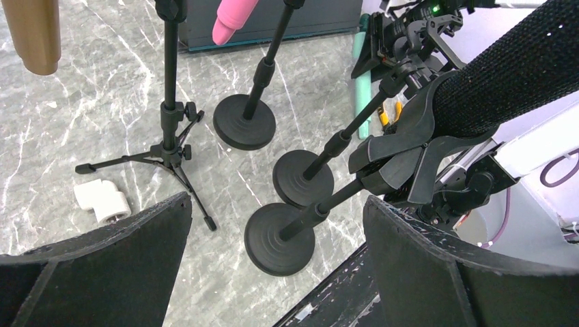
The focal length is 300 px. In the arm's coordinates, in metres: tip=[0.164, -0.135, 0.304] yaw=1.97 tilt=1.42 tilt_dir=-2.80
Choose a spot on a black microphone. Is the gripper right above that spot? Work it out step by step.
Black microphone: pixel (521, 74)
Where the gripper would land: (207, 281)
Offset right in the image ~ 0.084 m
Offset up in the image ~ 0.040 m
Image right, in the arm's axes = (cos(yaw), sin(yaw)) = (cos(1.97), sin(1.97)) = (-0.389, 0.921)
Image up, in the arm's axes = (-sin(yaw), cos(yaw)) = (-0.921, -0.389)
Move = offset right * image right + offset up * image up = 0.084 * (-0.389, 0.921) + 0.040 * (-0.921, -0.389) = (-0.070, 0.062) m
Target = tip + move = (0.164, -0.135) + (-0.070, 0.062) = (0.094, -0.073) m
Distance to move = sqrt((-0.070)**2 + 0.062**2) = 0.094 m
Lined up (within 0.02 m)? 0.094 >= 0.02, so no
